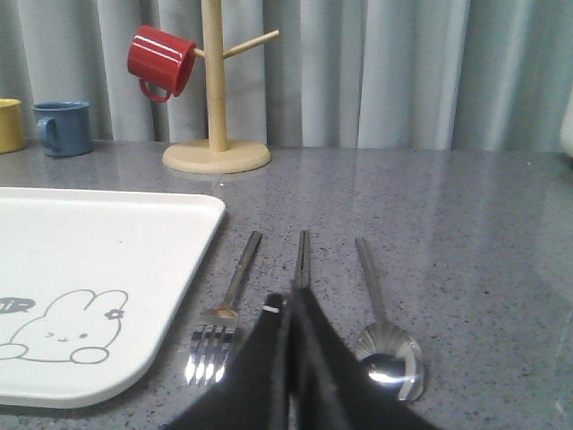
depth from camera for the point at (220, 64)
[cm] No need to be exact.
Approximately 58 cm.
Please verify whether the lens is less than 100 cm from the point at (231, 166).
Yes.
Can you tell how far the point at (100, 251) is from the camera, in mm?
Approximately 359 mm.
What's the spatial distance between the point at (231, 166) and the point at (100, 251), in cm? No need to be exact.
Approximately 24 cm.
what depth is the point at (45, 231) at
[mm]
Approximately 391 mm.
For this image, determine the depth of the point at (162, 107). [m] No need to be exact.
Approximately 0.73 m.
